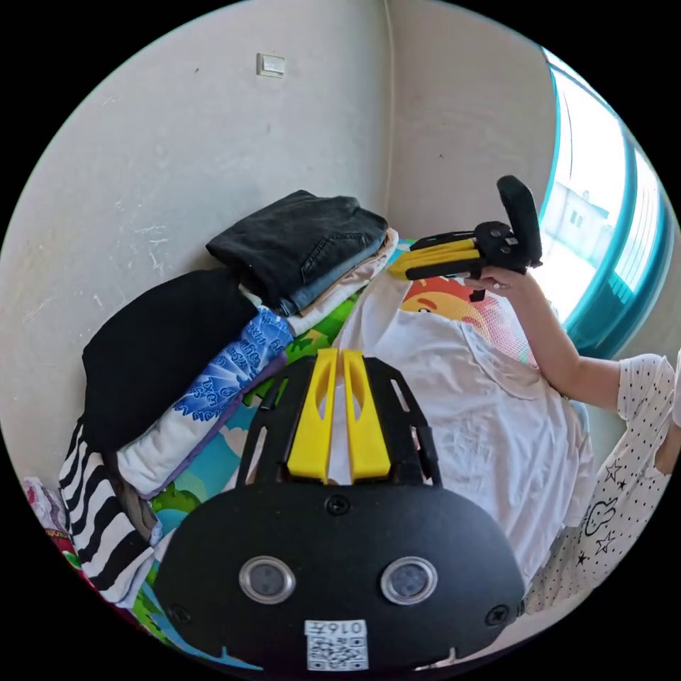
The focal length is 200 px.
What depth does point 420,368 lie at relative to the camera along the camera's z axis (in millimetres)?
353

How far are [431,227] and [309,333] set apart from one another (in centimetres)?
145.1

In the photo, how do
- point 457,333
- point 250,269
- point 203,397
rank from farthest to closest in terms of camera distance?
point 457,333
point 250,269
point 203,397

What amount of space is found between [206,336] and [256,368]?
0.091 m

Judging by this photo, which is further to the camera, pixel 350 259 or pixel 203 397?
pixel 350 259

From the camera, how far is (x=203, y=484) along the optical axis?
24.1 centimetres

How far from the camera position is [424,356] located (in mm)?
367

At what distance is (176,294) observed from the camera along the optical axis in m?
0.305

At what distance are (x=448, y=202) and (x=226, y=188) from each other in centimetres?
139.9

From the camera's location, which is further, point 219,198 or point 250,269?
point 219,198

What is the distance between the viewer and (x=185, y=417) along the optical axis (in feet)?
0.737

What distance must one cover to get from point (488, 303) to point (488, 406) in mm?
322

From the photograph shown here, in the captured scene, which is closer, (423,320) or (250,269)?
(250,269)

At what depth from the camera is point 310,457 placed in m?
0.064

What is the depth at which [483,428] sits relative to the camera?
0.271 meters

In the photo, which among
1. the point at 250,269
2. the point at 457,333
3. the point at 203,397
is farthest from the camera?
the point at 457,333

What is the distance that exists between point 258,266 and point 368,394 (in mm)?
322

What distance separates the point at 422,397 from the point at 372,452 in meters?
0.287

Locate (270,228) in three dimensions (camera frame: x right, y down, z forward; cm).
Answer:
(-17.1, -28.7, 41.4)

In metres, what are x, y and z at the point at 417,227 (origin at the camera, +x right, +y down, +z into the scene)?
(0.595, -0.948, 1.352)

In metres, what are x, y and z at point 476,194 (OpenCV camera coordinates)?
(0.911, -1.041, 0.931)

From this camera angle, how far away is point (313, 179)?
26.34 inches

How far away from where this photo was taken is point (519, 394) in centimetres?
29.3
